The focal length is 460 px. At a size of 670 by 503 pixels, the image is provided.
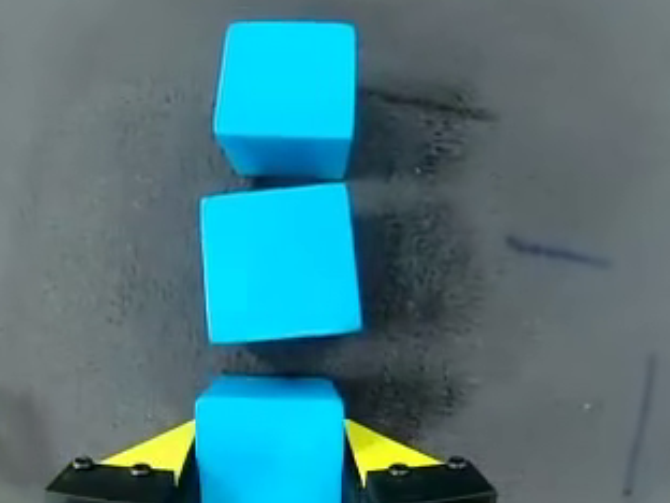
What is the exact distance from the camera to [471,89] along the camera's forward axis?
0.127m

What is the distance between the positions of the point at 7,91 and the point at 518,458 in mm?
204

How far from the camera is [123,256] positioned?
4.56 inches

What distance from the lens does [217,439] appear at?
0.081 metres

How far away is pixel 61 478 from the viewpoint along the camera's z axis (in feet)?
0.193

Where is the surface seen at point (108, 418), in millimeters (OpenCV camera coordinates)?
(-62, 46, 108)

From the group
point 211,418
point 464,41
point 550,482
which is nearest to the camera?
point 211,418

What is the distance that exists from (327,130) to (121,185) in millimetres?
65

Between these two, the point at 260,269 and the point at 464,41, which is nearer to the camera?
the point at 260,269

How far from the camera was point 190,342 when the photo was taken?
0.113 m

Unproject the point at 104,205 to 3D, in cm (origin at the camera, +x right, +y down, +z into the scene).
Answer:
(-6.6, -1.4, 11.8)

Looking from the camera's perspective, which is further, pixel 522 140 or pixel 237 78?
pixel 522 140

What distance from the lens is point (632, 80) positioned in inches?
5.15

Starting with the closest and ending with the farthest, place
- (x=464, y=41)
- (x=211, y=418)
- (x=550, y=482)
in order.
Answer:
(x=211, y=418), (x=550, y=482), (x=464, y=41)

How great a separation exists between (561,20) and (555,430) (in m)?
0.136

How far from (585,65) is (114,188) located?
15.7 centimetres

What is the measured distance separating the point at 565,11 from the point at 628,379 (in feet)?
0.415

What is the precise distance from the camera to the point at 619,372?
4.51 inches

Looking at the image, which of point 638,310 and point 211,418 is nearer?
point 211,418

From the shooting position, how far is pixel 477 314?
0.116m

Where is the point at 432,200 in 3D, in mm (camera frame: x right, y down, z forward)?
(27, -14, 121)

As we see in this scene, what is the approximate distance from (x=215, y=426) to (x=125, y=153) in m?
0.083

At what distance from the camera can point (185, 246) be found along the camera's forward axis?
0.117 m
